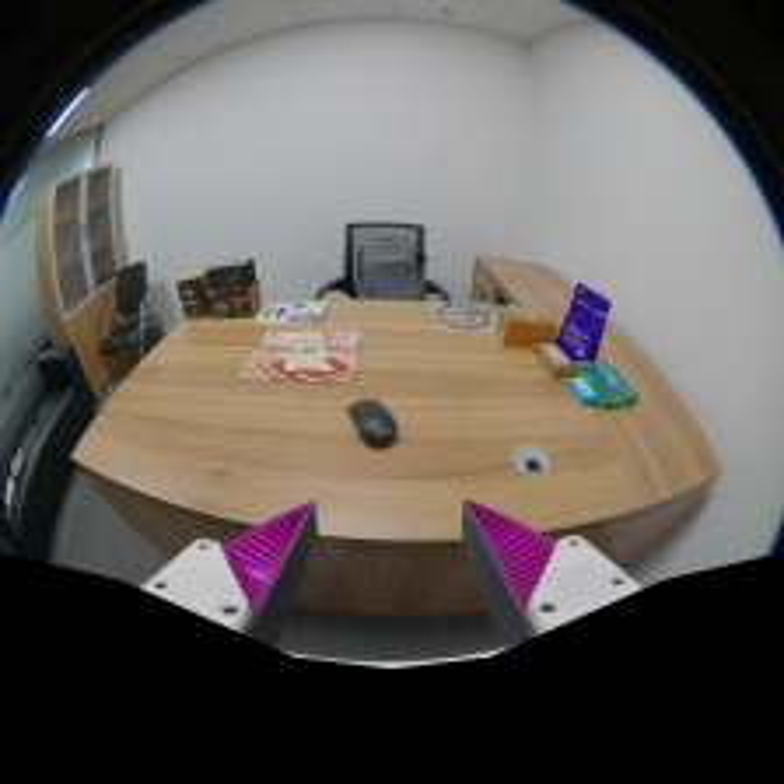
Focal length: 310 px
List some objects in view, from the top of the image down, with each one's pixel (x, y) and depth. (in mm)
black office chair: [383, 260], 1410 mm
dark cardboard box: [232, 274], 752 mm
dark cardboard box: [194, 285], 763 mm
dark cardboard box: [236, 302], 802 mm
dark cardboard box: [194, 309], 812 mm
orange box: [516, 327], 713 mm
blue packet: [579, 337], 679 mm
green packet: [610, 390], 573 mm
blue packet: [582, 390], 581 mm
black computer mouse: [376, 425], 476 mm

